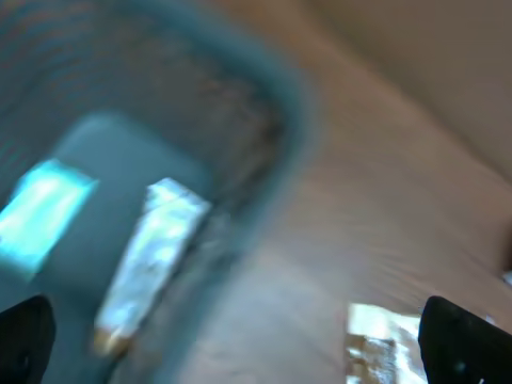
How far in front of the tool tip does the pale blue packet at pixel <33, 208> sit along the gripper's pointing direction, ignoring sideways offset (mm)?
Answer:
Around 321 mm forward.
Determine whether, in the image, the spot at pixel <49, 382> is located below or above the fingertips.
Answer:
In the image, the spot at pixel <49, 382> is below the fingertips.
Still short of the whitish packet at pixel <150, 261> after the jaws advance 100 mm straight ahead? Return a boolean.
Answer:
true
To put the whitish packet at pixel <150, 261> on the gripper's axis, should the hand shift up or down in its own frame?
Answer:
The gripper should go down.
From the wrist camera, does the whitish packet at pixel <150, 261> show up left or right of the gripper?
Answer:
It's left for the whitish packet at pixel <150, 261>.
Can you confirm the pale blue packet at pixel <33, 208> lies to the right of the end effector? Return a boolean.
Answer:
false
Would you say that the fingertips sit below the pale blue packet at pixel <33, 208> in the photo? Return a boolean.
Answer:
True.
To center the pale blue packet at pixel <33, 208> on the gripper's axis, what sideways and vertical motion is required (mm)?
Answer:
Go 257 mm left and 142 mm down.
